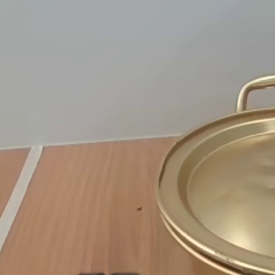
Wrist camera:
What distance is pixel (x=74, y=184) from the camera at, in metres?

approx. 0.441 metres

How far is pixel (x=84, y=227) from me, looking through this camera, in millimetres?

approx. 385 millimetres

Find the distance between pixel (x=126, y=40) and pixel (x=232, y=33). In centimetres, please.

approx. 9.3 centimetres

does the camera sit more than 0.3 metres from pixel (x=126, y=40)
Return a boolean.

true

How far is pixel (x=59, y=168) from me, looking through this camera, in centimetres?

approx. 46.8 centimetres

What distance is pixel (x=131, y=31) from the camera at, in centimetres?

approx. 45.5 centimetres

